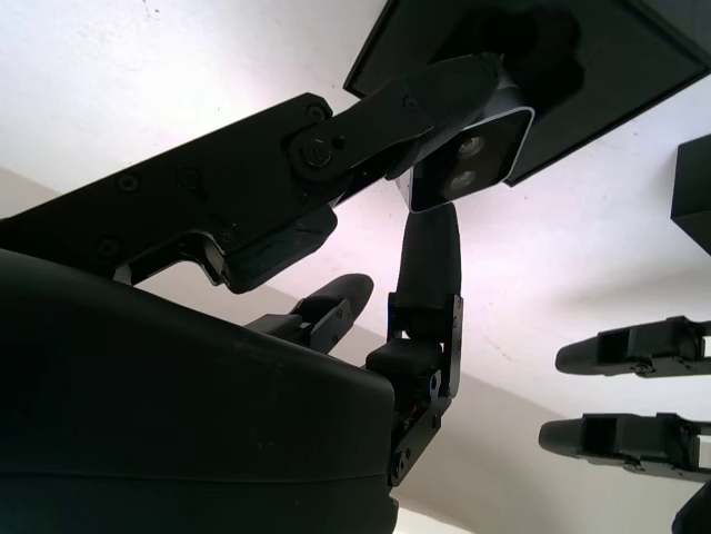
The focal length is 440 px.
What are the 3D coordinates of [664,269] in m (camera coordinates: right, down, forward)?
(0.200, 0.001, 0.288)

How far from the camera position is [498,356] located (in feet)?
1.938

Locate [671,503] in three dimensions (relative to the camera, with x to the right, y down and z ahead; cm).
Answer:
(61.7, 47.3, 87.0)

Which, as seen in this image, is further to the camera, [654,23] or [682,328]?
[682,328]

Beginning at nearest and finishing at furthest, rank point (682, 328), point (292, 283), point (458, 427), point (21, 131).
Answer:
point (682, 328), point (21, 131), point (292, 283), point (458, 427)

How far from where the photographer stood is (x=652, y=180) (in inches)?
8.73

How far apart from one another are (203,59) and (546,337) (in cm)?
41.1

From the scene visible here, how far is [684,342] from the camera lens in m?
0.224

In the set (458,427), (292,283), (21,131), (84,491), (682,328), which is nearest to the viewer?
(84,491)

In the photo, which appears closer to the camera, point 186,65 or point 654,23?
point 654,23

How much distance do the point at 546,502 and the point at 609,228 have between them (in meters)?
0.809

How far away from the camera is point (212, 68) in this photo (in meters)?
0.257

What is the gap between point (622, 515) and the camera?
34.35 inches

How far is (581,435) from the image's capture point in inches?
9.22

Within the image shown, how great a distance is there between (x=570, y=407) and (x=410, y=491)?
340 mm

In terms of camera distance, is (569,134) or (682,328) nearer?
(569,134)

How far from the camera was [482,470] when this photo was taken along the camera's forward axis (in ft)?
2.831

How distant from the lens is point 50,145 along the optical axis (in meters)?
0.455

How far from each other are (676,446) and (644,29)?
18.2 cm

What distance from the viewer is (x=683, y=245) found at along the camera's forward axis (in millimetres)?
260

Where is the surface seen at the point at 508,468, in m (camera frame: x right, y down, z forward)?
(0.287, 0.403, 0.870)

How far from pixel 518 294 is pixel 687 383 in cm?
22.1

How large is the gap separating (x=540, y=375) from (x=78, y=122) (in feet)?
1.997
